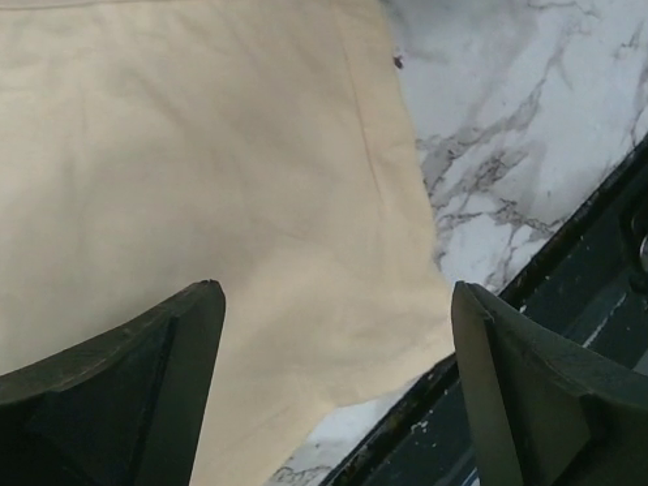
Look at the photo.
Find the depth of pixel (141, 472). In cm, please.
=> Approximately 9.8 centimeters
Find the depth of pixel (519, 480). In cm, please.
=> Approximately 8.8 centimeters
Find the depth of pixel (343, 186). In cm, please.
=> Approximately 22.5 centimeters
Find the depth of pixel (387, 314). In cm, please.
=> Approximately 24.8 centimeters
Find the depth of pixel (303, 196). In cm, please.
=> Approximately 21.7 centimeters
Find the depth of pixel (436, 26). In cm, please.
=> Approximately 23.2 centimeters
